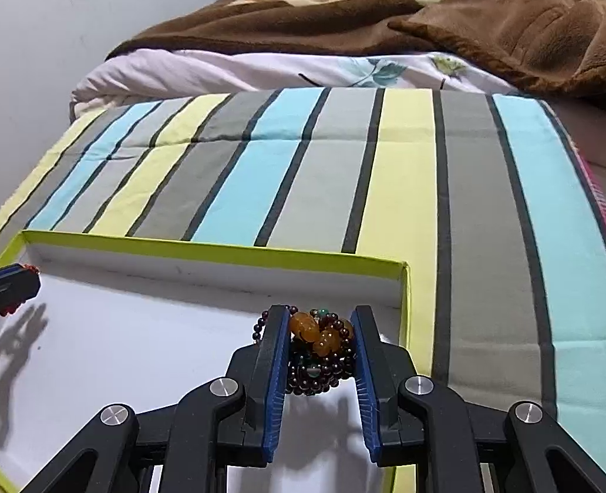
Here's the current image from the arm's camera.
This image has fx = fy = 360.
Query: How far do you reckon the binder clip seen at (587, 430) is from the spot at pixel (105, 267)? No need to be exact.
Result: no binder clip in this image
Query: At which pixel can you see the brown blanket, and how far away, in centimetres?
Result: (525, 21), 38cm
